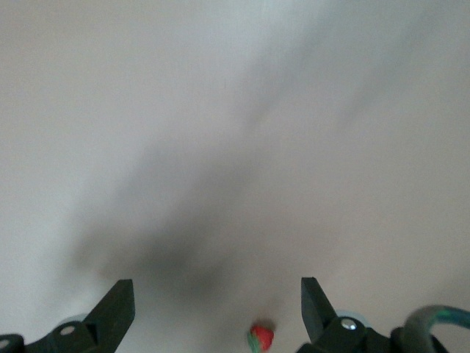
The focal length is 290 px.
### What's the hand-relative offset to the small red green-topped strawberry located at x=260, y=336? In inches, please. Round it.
Right 2 inches, down 7 inches, forward 7 inches

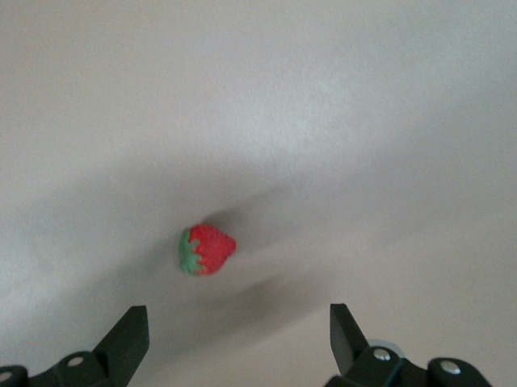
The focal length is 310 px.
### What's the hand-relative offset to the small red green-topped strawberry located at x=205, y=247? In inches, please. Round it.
Left 1 inch, up 1 inch, forward 1 inch

